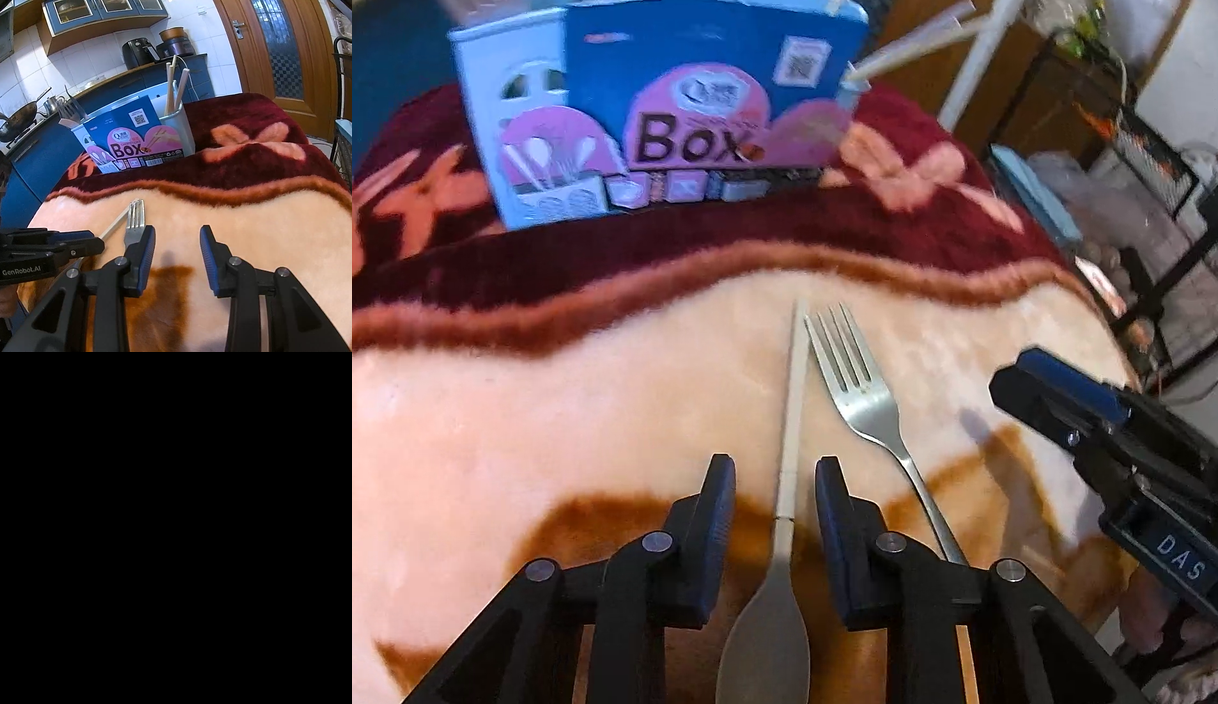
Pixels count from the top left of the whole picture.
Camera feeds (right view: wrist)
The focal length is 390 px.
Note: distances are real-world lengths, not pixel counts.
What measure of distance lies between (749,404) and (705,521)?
0.185 ft

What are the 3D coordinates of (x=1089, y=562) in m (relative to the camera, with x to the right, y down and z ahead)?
(0.152, 0.102, 0.130)

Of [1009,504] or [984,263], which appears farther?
[984,263]

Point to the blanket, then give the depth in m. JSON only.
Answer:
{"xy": [468, 439], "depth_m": 0.105}

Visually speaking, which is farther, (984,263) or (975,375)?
(984,263)

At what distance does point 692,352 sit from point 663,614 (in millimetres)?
96

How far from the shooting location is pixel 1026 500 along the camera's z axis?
0.141 metres

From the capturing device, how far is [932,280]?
7.67 inches

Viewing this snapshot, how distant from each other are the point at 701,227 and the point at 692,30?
93 mm

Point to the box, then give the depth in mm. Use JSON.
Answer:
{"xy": [660, 100], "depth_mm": 129}

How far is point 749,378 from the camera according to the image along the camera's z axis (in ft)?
0.471

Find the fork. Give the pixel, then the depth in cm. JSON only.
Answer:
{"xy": [867, 401], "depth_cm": 14.8}

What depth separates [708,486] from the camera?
101 mm

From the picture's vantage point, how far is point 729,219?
18.5 centimetres

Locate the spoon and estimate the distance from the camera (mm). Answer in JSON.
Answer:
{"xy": [781, 579], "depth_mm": 104}

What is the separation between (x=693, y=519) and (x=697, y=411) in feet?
0.164

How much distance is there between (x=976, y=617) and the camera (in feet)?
0.207

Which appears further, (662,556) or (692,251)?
(692,251)

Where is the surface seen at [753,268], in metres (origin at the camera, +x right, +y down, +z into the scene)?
(-0.014, -0.037, 0.170)

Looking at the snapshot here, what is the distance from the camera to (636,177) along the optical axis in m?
0.160

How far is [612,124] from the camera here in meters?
0.130
